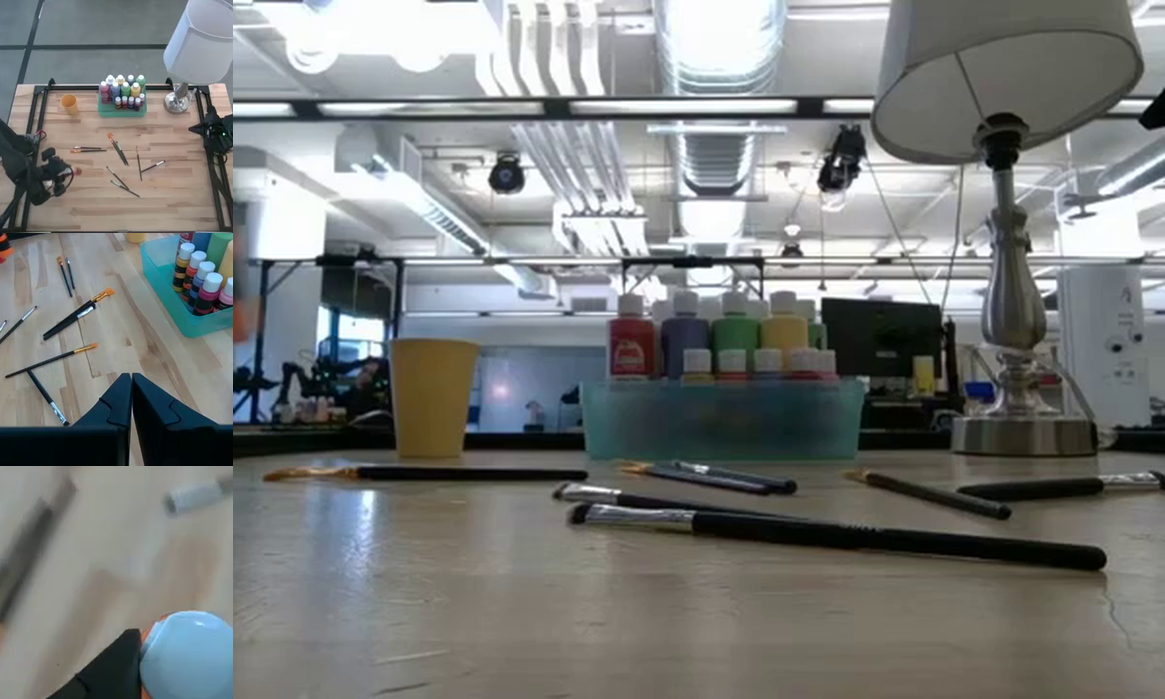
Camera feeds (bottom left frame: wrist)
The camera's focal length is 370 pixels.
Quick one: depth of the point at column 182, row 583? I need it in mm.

284 mm

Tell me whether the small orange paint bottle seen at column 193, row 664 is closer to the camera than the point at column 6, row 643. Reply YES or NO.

YES

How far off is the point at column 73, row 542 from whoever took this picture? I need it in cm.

30.6 cm

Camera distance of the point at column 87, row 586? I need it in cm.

28.9 cm

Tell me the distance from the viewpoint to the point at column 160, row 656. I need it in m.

0.090 m

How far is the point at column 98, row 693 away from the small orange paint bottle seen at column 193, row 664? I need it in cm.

2.9 cm

